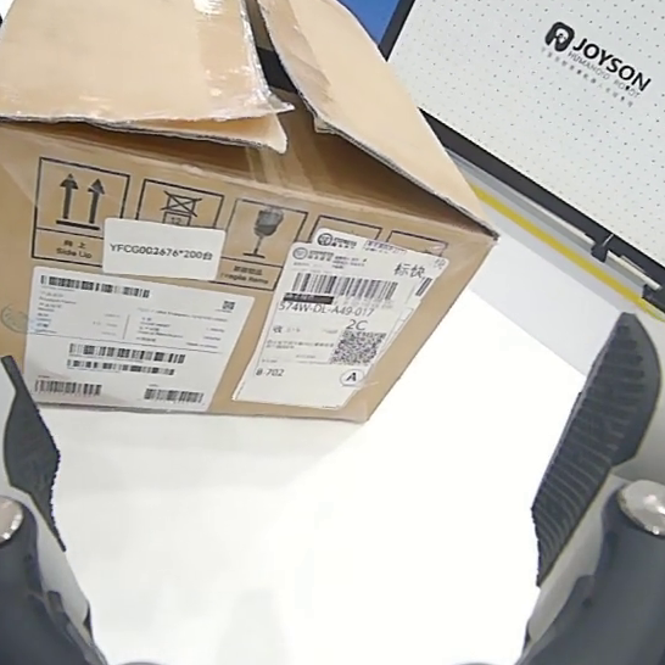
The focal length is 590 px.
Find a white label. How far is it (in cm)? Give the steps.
Position in the image: (106, 339)
Edges: (28, 332), (228, 358)
Apparent span = √((228 − 28)² + (358 − 332)²) = 202 px
Real span ≈ 9.9 cm
Depth = focal length × real span / apparent span = 590 × 9.9 / 202 = 28.9 cm
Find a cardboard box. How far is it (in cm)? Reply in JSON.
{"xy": [193, 236], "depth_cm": 26.3}
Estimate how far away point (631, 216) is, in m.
2.293
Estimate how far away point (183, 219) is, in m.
0.256
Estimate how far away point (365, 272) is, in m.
0.298
